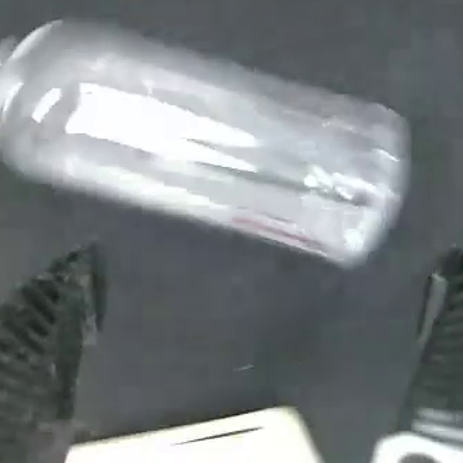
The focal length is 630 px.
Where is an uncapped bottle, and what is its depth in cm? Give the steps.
Location: (178, 135)
Endpoints: (149, 208), (193, 52)
Size in the image = √((193 - 149)² + (208 - 52)²) = 162 px
True size ≈ 5.0 cm
Distance = focal length × true size / size in the image = 630 × 5.0 / 162 = 19.4 cm
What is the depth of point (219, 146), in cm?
18.5
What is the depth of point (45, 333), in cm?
10.5
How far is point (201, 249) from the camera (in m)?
0.200
